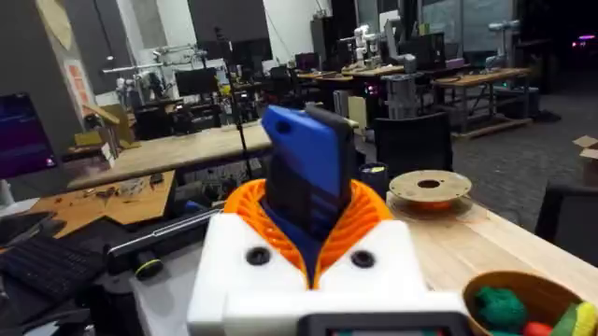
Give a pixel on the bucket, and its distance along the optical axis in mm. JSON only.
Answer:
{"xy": [486, 279], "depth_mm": 468}

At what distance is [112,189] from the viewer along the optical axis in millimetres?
1649

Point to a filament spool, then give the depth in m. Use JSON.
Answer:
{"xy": [430, 187], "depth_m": 0.897}

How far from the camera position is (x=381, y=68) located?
4.507 m

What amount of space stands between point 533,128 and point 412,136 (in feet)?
10.805

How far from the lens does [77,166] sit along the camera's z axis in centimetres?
203.5

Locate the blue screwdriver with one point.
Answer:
(304, 160)

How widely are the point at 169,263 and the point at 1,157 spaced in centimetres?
168.6

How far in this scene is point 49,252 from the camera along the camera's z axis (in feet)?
2.832

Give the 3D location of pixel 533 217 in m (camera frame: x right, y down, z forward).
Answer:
(1.609, 0.383, 2.374)

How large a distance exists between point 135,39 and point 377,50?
11.767 feet

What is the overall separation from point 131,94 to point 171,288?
176.77 inches

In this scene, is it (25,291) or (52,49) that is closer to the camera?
(25,291)

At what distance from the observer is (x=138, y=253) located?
0.805 ft

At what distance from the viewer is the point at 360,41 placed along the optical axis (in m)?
5.120

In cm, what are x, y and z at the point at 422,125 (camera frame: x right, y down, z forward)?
(64.4, -20.2, 183.4)

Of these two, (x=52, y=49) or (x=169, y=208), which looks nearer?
(x=169, y=208)

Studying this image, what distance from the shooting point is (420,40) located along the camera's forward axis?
172.49 inches

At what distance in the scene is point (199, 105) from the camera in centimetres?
374.4

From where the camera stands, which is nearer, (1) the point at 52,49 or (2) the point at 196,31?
(1) the point at 52,49
